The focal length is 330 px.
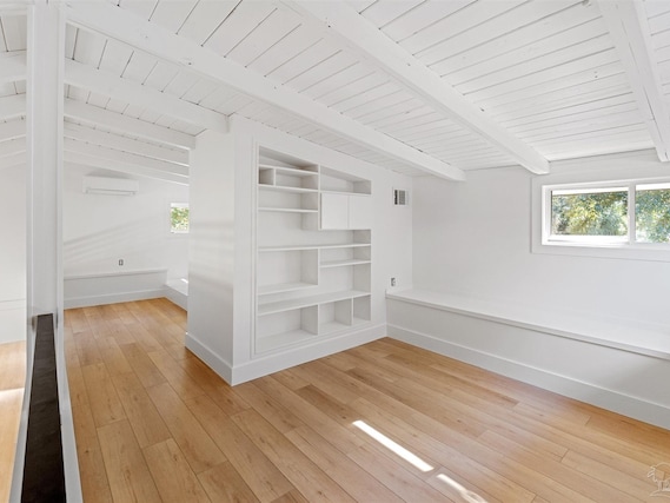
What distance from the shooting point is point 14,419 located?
3.39 meters

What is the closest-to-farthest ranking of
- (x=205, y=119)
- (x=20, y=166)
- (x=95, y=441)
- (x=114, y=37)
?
1. (x=114, y=37)
2. (x=95, y=441)
3. (x=205, y=119)
4. (x=20, y=166)

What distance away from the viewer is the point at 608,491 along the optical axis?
171cm

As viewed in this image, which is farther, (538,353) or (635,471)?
(538,353)

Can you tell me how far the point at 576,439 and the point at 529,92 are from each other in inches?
87.3

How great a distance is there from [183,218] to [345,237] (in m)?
3.96

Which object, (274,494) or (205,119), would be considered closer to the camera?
(274,494)

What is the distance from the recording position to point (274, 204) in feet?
11.2

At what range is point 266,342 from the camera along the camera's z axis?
3.20m

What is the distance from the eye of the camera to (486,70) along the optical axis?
5.88 feet

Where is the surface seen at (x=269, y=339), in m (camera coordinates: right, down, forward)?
(-0.65, 0.88, 3.28)

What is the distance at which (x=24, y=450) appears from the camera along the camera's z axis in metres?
0.56

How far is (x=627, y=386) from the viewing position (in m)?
2.39

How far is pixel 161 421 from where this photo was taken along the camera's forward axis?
2288mm

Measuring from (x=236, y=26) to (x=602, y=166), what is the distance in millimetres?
3099

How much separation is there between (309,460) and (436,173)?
112 inches

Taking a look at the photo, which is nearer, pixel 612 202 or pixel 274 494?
pixel 274 494

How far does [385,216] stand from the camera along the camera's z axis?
4.02 m

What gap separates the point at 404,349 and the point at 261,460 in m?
2.10

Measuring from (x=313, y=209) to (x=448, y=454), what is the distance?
240 cm

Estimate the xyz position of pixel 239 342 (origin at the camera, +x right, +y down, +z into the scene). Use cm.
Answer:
(-82, 78, 283)

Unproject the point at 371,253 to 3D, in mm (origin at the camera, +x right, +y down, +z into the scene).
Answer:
(428, 28, 3865)

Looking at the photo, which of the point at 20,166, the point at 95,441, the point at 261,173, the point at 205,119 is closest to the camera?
the point at 95,441
